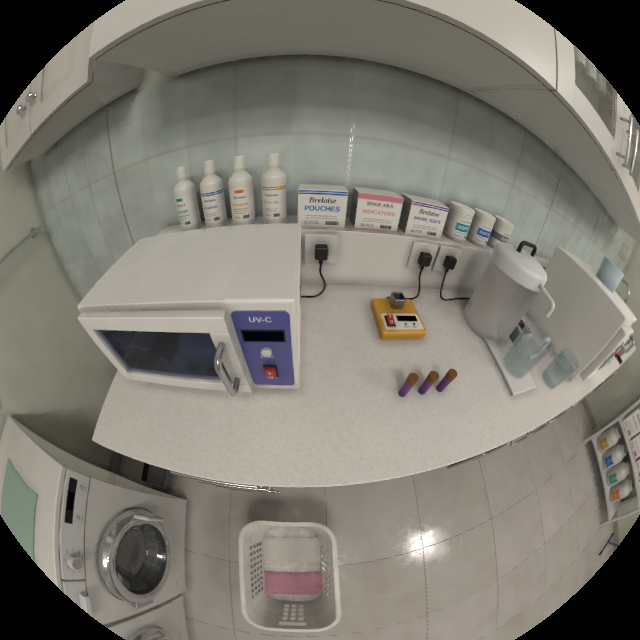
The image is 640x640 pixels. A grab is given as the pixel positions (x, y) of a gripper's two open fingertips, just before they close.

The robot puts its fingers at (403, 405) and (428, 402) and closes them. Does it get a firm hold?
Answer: No

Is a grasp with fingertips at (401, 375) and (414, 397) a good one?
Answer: Yes

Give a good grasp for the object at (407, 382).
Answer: [[398, 380], [416, 392]]

